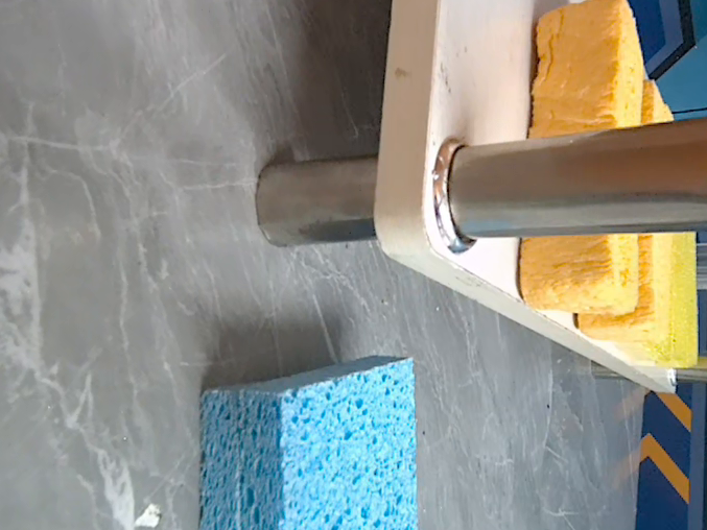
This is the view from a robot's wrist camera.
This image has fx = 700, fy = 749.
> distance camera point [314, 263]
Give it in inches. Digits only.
10.0
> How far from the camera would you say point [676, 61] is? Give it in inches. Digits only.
27.2
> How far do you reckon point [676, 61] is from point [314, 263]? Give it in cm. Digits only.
58.5
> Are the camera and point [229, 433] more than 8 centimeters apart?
yes
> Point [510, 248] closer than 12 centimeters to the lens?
no
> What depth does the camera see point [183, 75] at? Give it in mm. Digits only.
200
